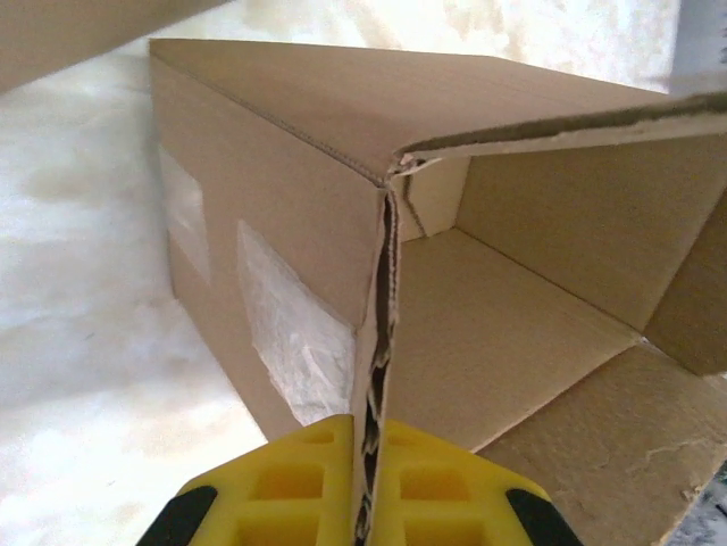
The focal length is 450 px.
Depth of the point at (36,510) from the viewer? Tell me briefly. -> The point at (36,510) lies at roughly 226 millimetres from the camera.
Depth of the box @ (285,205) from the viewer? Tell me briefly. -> The box @ (285,205) lies at roughly 112 millimetres from the camera.
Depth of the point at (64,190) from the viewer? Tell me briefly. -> The point at (64,190) lies at roughly 215 millimetres from the camera.
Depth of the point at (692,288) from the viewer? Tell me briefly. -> The point at (692,288) lies at roughly 232 millimetres from the camera.
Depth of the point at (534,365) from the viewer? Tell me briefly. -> The point at (534,365) lies at roughly 233 millimetres from the camera.
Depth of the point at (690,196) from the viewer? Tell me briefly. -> The point at (690,196) lies at roughly 220 millimetres from the camera.
